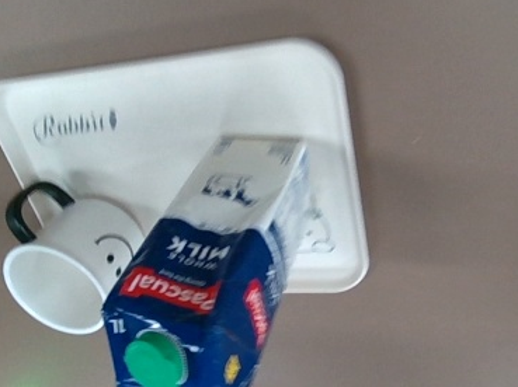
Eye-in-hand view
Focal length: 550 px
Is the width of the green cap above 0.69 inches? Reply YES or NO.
YES
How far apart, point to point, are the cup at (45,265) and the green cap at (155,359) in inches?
9.8 inches
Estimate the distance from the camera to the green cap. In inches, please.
11.0 inches
